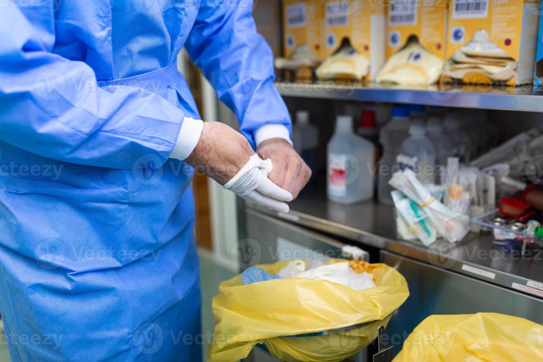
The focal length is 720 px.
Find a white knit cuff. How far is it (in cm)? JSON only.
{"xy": [187, 138], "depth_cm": 106.5}
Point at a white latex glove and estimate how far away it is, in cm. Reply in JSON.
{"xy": [259, 185], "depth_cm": 114.9}
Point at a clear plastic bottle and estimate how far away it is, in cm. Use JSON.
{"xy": [390, 151], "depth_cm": 162.6}
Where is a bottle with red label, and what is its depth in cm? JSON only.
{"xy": [349, 164], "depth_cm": 160.8}
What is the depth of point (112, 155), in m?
1.02
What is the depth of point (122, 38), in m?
1.09
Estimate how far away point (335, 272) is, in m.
1.21
